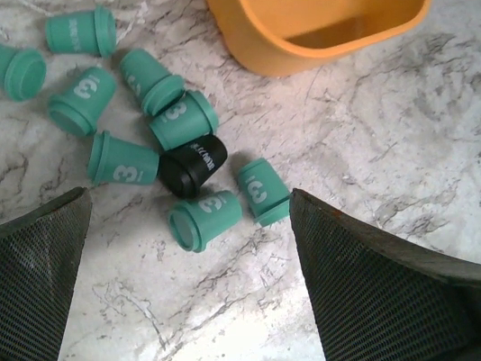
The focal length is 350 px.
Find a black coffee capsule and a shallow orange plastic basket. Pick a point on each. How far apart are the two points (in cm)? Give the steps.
Black coffee capsule: pixel (186, 166), depth ≈ 22.5 cm
Shallow orange plastic basket: pixel (295, 26), depth ≈ 30.6 cm
Offset in the image plane ≈ 15.2 cm
Depth offset = 30.6 - 22.5 = 8.1 cm
Total distance = √(offset in the image plane² + depth offset²) = √(15.2² + 8.1²) = 17.2 cm
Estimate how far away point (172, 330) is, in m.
0.235
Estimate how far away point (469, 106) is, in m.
0.335
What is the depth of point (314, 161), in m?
0.285
